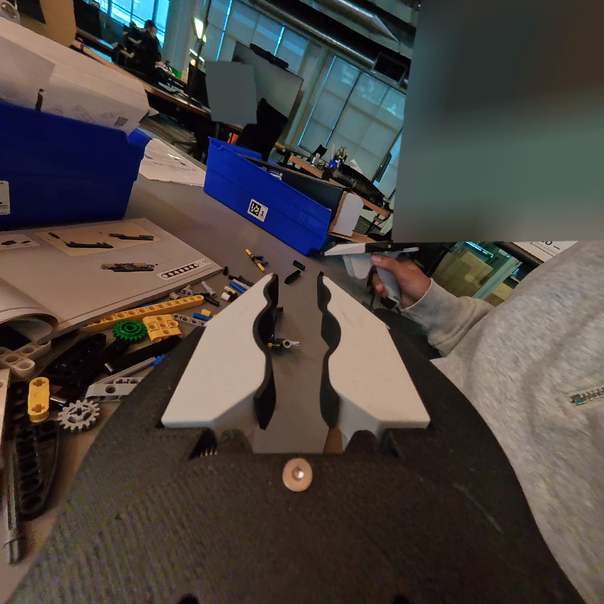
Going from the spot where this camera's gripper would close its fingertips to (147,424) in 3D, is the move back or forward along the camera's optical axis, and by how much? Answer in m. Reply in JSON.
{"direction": "back", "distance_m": 0.090}

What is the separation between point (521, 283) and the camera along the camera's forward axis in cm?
30.4

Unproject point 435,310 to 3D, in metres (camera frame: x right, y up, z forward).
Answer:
(0.210, -0.014, 0.399)

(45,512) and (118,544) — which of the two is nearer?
(118,544)

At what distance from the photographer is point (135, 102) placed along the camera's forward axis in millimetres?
243

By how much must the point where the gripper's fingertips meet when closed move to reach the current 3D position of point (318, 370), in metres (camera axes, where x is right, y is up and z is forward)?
(0.017, -0.086, 0.113)

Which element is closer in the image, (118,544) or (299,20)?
(118,544)

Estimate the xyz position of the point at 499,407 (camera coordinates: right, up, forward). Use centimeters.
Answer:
(16.2, -8.7, 20.9)

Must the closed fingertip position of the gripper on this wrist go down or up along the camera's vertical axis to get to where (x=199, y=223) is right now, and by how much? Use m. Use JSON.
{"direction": "up", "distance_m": 0.112}

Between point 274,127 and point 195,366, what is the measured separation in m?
2.746

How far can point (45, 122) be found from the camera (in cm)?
19.6

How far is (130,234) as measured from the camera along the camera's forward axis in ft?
0.963

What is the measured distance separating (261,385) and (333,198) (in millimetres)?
498

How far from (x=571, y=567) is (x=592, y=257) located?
0.245 m

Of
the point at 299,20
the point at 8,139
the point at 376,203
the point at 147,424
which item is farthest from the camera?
the point at 299,20

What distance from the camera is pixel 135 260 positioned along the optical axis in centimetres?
26.0

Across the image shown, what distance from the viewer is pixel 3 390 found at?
0.424ft

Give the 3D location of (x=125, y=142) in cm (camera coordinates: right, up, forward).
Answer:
(-17.8, 16.1, 25.6)

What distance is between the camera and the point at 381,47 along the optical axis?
15.532 ft

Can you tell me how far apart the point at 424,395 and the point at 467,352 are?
0.275 m

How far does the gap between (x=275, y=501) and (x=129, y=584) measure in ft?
0.076

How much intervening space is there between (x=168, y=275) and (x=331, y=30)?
22.235ft

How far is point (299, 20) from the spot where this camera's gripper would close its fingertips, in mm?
7145

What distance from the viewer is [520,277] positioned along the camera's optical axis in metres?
3.554

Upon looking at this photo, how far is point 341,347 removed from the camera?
86 millimetres

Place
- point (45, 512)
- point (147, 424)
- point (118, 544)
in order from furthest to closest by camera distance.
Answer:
point (45, 512)
point (147, 424)
point (118, 544)
